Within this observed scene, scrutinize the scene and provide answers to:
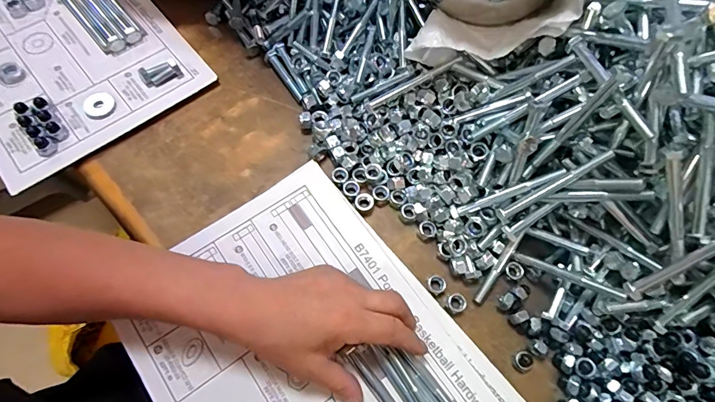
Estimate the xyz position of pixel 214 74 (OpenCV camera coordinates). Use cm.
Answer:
(-16.0, -14.3, 47.8)

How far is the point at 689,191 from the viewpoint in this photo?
12.74 inches

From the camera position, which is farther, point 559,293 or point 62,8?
point 62,8

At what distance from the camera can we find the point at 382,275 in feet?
1.280

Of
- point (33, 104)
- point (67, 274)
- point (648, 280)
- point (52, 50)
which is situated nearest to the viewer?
point (67, 274)

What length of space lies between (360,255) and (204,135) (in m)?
0.211

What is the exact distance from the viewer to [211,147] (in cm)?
44.6

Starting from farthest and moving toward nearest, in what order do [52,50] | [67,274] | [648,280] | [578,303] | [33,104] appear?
[52,50] > [33,104] > [578,303] > [648,280] > [67,274]

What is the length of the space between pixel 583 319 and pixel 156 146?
0.445 meters

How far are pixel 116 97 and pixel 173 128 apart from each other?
7.3 cm

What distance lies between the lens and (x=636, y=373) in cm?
34.0

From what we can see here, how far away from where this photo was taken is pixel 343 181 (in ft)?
1.414

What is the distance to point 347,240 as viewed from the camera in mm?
402

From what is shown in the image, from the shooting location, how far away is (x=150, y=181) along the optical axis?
42.2cm

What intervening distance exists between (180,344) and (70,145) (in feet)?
0.785

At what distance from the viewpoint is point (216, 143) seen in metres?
0.447

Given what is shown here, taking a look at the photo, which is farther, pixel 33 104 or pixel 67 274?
pixel 33 104

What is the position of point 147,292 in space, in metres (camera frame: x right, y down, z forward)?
(-0.146, 0.064, 0.296)

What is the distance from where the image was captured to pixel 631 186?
326mm

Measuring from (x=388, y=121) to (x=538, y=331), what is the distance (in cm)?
24.4

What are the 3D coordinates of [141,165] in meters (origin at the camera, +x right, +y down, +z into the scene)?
(-0.217, -0.036, 0.430)

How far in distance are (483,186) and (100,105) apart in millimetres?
402
